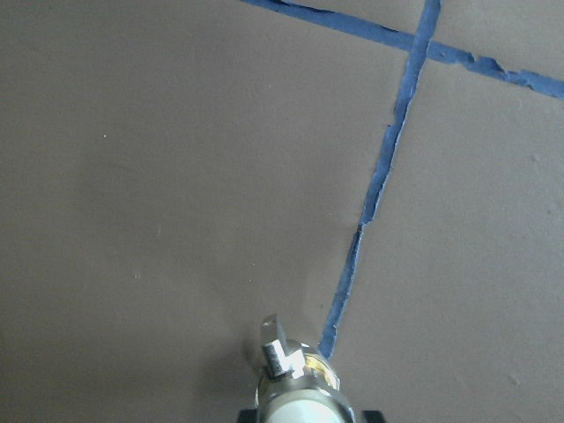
Query: Estimate depth: pixel (x=206, y=150). A rough figure will do.
Result: 232 mm
Query: What is the direct line distance between pixel (x=428, y=358) and pixel (x=124, y=348)? A rough figure will do.
Result: 173 mm
Query: Work out how far pixel (x=54, y=48) is from the camera's viewpoint. A rough figure will do.
Result: 232 mm
